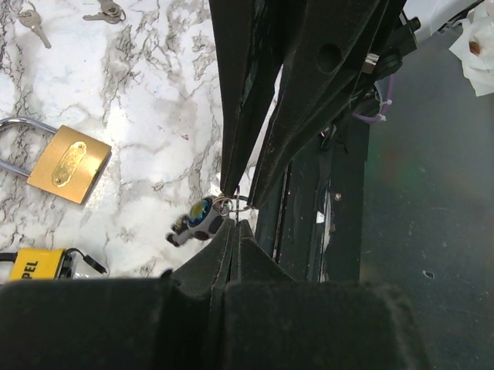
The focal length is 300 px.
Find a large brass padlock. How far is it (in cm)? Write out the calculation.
Position in the image: (67, 169)
Edges: (35, 187), (58, 128)
Span in the image = sqrt((58 - 35)**2 + (187 - 128)**2) = 63 px
Actual span ~ 6.0 cm
Depth = focal length * actual span / span in the image = 300 * 6.0 / 63 = 28.6 cm
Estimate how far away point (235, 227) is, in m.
0.134
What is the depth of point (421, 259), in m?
0.459
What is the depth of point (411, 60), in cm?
56.3
